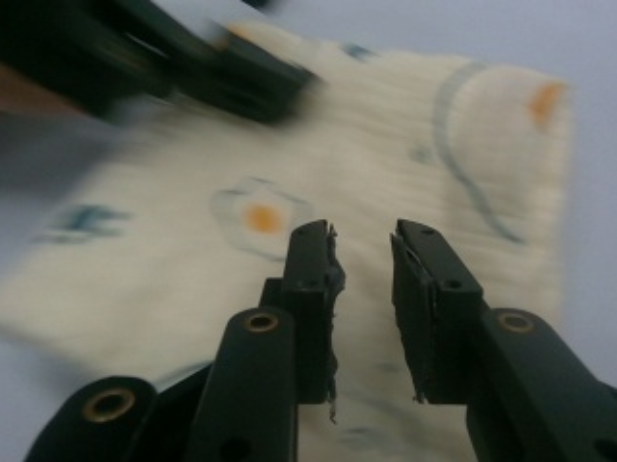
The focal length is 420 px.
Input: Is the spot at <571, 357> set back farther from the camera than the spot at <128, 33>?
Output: No.
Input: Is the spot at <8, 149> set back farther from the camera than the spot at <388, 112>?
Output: Yes.
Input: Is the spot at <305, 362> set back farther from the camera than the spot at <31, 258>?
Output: No.
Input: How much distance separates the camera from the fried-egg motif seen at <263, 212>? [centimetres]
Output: Close to 12cm.
